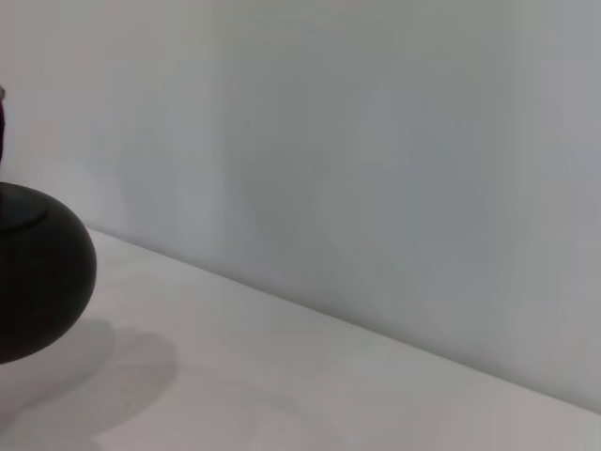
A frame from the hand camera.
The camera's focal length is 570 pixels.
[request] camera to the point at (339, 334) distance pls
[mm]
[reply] 454 mm
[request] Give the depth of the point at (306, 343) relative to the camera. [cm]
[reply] 43.8 cm
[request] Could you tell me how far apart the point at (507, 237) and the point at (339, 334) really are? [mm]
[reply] 152 mm
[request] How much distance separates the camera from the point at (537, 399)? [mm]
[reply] 377 mm
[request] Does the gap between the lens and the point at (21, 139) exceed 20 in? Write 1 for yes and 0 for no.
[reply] 1
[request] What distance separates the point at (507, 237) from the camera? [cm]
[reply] 38.1 cm
